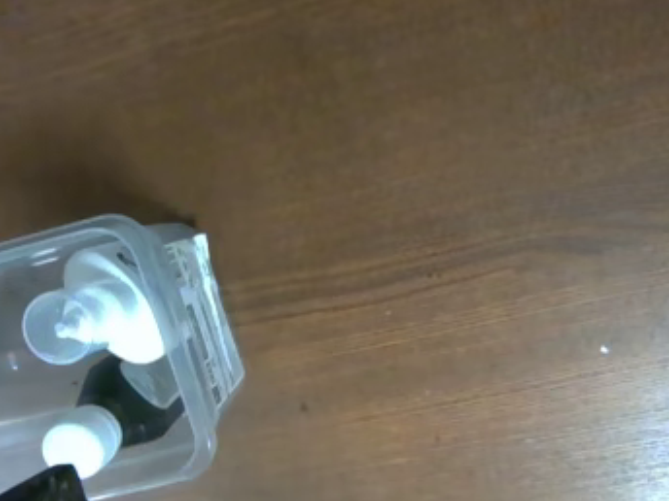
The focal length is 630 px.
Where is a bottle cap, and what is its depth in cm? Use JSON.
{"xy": [80, 443], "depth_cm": 28.9}
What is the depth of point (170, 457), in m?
0.31
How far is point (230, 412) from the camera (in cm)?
40.5
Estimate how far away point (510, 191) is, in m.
0.37
